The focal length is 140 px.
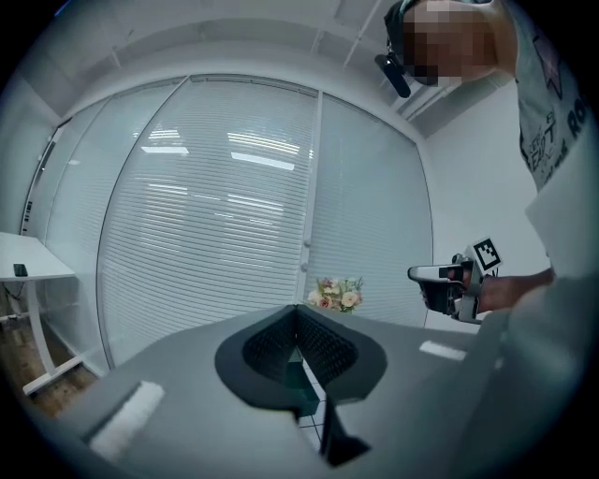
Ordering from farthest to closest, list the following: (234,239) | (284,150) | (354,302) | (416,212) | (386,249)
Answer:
(416,212)
(386,249)
(284,150)
(234,239)
(354,302)

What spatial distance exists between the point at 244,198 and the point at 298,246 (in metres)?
0.32

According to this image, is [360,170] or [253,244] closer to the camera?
[253,244]

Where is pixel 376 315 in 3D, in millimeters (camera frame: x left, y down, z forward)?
(-456, 452, 696)

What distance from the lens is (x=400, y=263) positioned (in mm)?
787

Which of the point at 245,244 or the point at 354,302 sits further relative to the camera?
the point at 245,244

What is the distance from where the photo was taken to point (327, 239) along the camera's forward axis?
67.3cm

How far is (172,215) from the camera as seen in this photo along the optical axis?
1.645 ft

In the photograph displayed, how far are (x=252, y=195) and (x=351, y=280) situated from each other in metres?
0.53

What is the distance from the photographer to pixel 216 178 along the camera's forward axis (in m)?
0.57

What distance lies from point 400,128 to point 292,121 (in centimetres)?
121.2

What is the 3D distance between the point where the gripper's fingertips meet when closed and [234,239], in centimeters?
53.6

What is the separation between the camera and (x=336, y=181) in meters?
0.73

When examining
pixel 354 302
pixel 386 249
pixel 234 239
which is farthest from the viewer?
pixel 386 249

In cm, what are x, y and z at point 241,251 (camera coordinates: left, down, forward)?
(23.6, 5.6, 57.0)

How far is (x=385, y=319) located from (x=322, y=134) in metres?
1.21

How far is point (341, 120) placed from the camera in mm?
832

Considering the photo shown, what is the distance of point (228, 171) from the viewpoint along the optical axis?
59.1 cm

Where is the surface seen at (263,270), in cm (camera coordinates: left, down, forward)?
(14.7, 14.0, 58.3)

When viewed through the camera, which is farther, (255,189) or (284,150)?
(284,150)

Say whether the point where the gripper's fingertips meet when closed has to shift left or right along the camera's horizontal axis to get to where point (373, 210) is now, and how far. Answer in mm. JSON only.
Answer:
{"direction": "right", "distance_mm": 446}

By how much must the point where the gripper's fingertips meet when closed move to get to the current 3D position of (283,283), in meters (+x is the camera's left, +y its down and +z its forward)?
(0.073, 0.148, 0.487)

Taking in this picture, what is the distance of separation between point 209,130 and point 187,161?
222 millimetres

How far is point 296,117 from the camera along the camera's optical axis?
732mm

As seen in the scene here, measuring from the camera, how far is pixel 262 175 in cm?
63.2

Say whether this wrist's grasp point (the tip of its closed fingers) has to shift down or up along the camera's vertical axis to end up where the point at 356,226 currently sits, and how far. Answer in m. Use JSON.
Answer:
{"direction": "up", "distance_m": 0.114}

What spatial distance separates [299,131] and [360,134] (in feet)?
1.63
